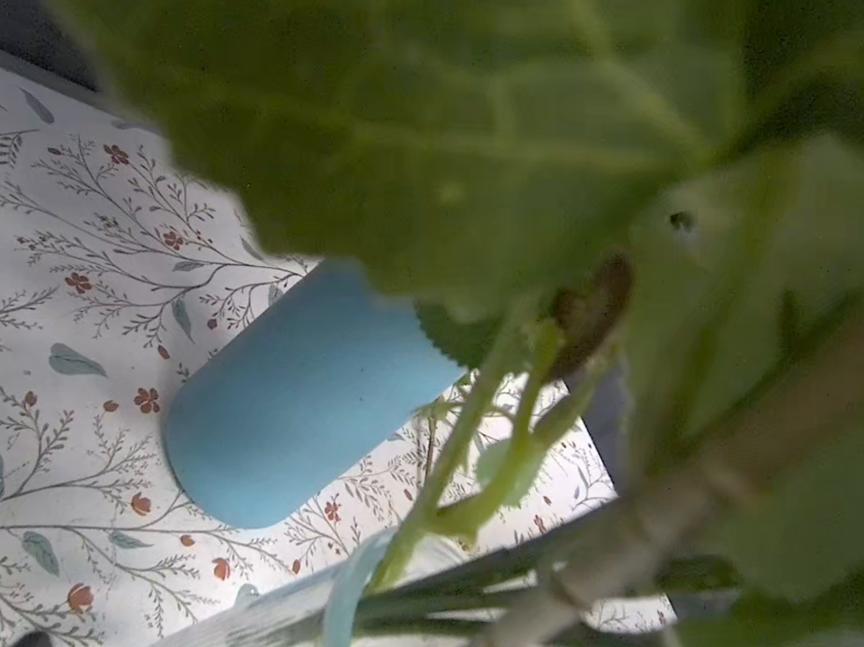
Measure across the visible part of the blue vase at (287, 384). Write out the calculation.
Physical size ≈ 8.6 cm
Edges: (242, 331), (355, 464)
Size in pixels = sqrt((355 - 242)^2 + (464 - 331)^2) = 175 px
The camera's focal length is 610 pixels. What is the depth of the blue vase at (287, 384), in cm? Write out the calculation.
Depth = focal length * physical size / size in pixels = 610 * 8.6 / 175 = 30.0 cm
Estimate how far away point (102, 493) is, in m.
0.313
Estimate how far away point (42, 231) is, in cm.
37.5
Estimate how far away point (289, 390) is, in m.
0.289
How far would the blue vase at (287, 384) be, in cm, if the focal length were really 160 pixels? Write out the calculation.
Depth = focal length * physical size / size in pixels = 160 * 8.6 / 175 = 7.9 cm
